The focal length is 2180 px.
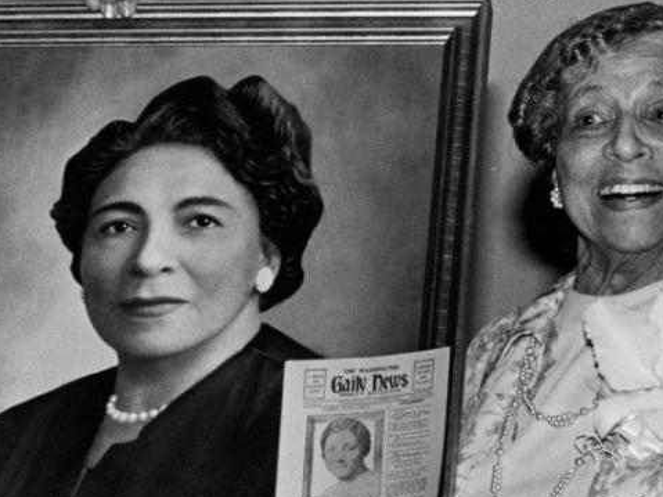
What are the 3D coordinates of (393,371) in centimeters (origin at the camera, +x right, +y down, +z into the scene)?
(9, 17, 306)

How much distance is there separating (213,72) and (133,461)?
60 cm

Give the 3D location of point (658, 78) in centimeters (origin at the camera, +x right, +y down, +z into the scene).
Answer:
(44, -23, 302)

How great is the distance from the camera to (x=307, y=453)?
3.01 meters

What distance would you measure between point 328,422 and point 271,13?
652mm

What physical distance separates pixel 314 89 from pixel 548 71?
364mm

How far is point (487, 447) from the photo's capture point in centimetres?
304

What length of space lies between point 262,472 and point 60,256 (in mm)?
464

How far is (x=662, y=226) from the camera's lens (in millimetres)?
2993

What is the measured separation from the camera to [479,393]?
313 cm

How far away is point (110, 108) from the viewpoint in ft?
10.7

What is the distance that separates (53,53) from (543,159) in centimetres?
76

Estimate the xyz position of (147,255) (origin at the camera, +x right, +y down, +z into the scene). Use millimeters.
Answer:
(-270, 10, 3196)

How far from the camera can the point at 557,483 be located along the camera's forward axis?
2.93 meters

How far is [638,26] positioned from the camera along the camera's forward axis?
10.0 ft

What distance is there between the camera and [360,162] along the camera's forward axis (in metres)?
3.23

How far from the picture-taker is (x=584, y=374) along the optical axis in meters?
3.03

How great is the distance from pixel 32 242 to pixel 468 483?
2.43ft
